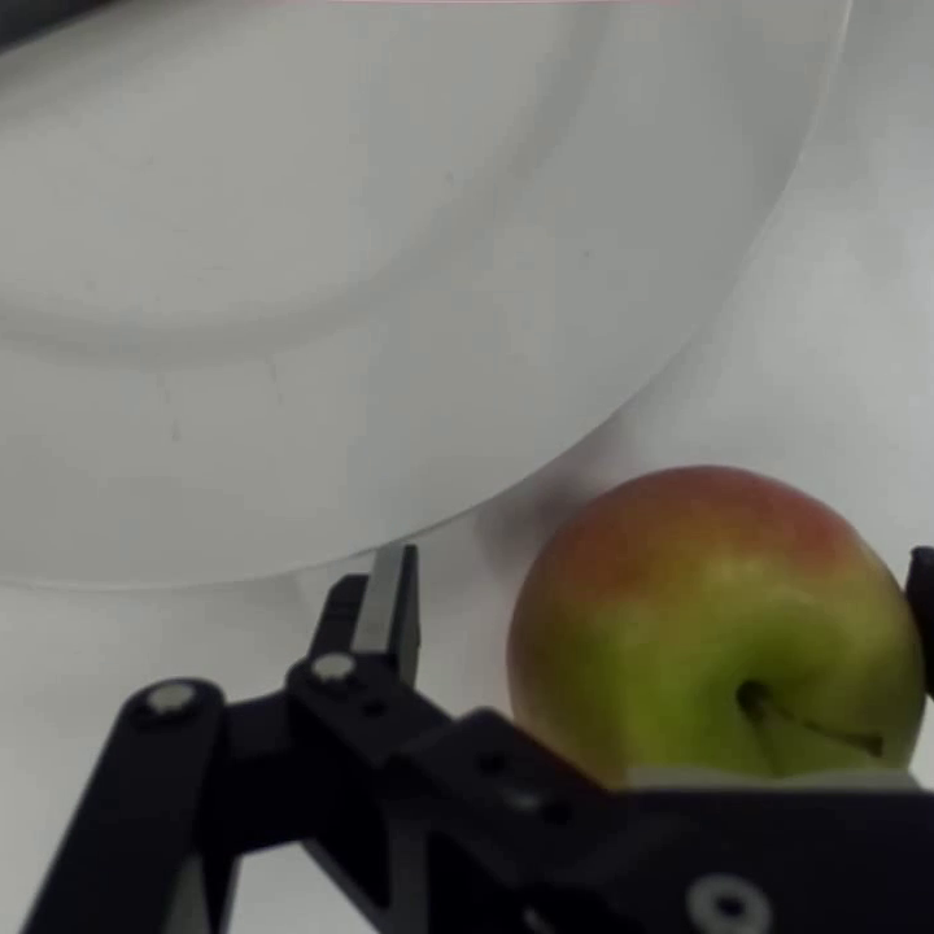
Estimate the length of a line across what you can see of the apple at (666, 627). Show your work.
Physical size ≈ 6.6 cm
Endpoints: (510, 627), (916, 627)
Size in pixels = 916 - 510 = 406 px
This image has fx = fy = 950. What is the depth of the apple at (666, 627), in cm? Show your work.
Distance from the camera = focal length × physical size / size in pixels = 950 × 6.6 / 406 = 15.4 cm
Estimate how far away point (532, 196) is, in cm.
19.5
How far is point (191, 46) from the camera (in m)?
0.18
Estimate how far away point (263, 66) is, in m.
0.19
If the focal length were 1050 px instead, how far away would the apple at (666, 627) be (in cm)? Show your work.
Distance from the camera = focal length × physical size / size in pixels = 1050 × 6.6 / 406 = 17.1 cm
